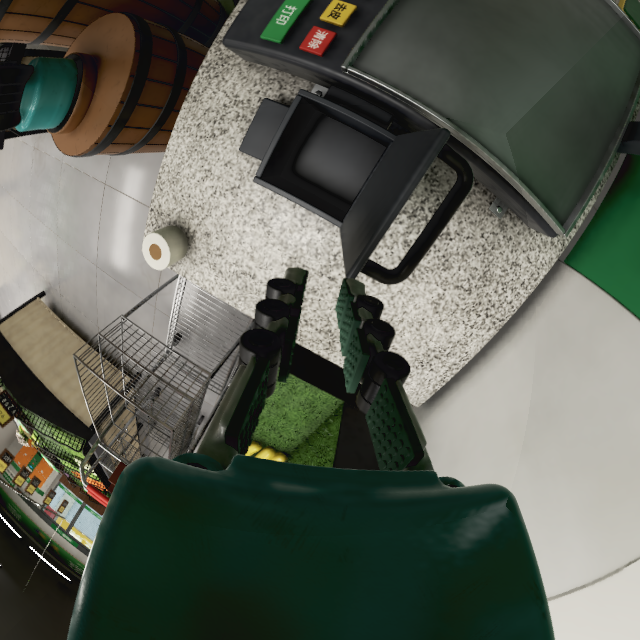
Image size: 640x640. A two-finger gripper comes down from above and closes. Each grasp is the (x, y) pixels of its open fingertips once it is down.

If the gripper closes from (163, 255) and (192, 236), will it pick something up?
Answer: No

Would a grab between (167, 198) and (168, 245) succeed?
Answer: No

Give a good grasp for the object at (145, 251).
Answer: [[158, 223], [177, 268]]

